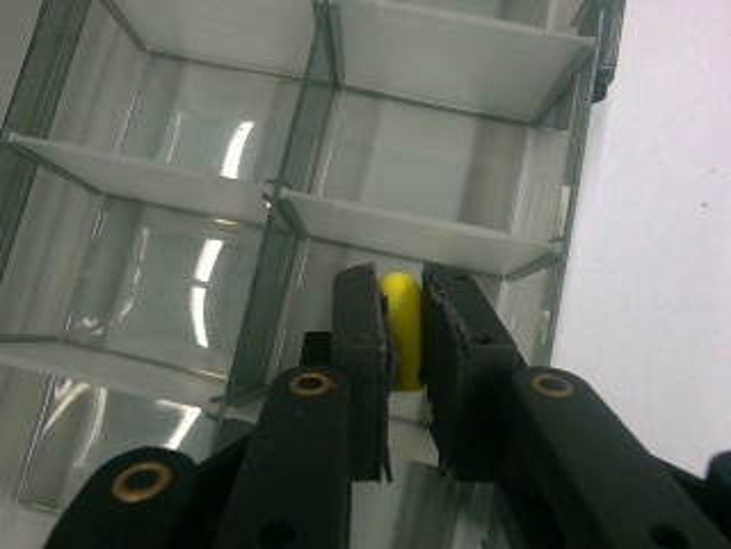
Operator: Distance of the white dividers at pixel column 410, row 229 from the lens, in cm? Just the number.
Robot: 11.6
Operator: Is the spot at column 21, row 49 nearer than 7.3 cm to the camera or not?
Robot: No
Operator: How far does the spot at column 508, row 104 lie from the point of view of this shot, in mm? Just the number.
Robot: 145
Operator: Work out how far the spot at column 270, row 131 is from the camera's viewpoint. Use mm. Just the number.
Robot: 155
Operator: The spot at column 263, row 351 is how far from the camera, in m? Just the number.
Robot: 0.132
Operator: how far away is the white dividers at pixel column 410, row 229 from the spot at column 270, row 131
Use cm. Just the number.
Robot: 6.5
